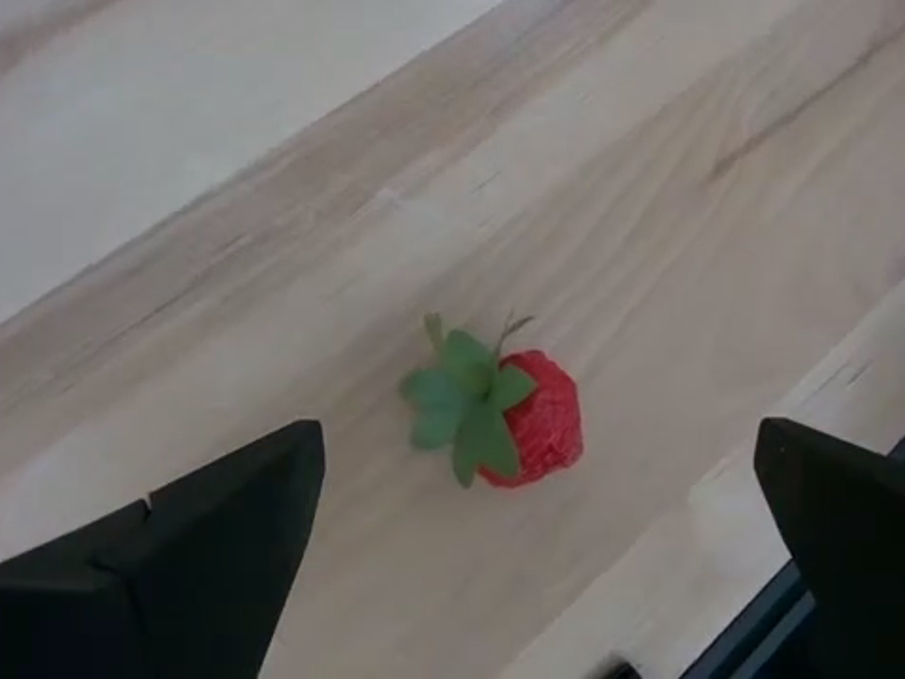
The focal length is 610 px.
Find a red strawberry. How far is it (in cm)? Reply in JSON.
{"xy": [515, 415], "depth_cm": 14.7}
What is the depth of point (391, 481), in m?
0.15
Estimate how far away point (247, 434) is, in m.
0.14
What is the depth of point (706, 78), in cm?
17.4
